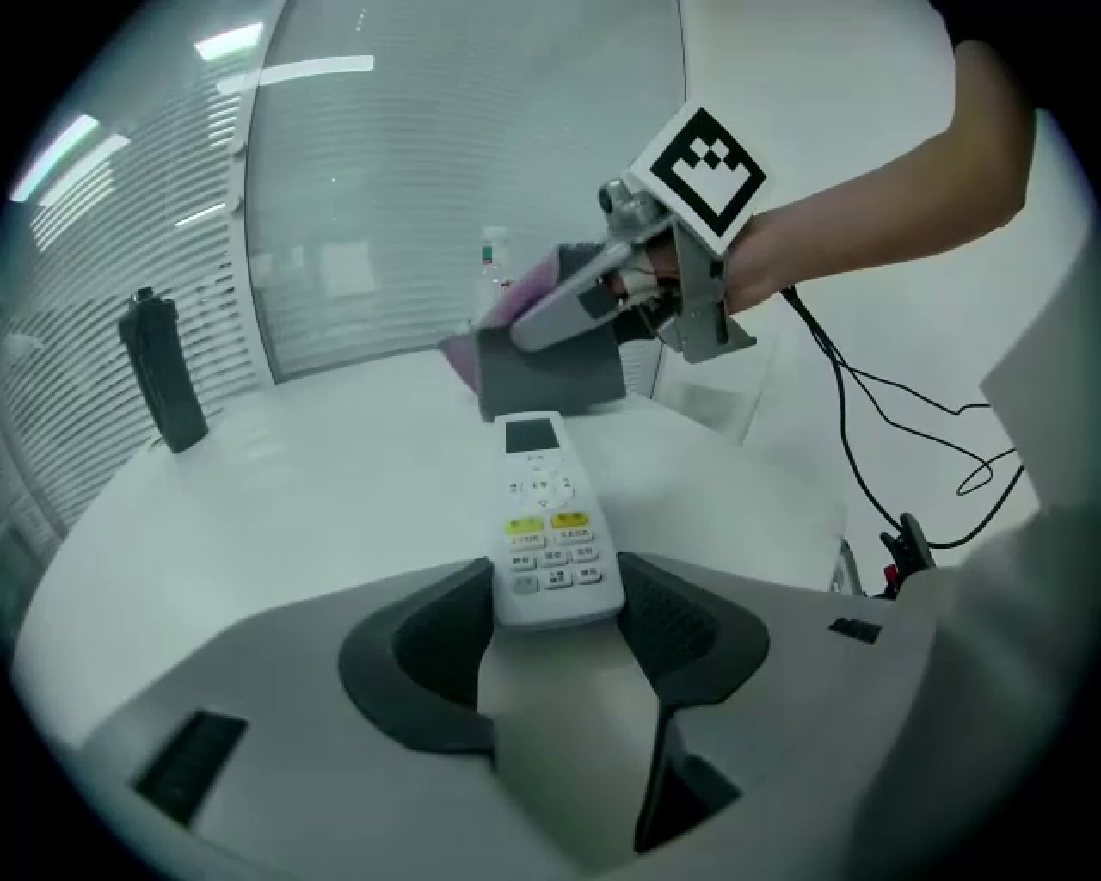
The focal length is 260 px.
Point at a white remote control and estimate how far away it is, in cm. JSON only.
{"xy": [556, 573], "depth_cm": 8.6}
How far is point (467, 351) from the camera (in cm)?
18.8
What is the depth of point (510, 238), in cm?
46.8
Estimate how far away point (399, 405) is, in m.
0.255
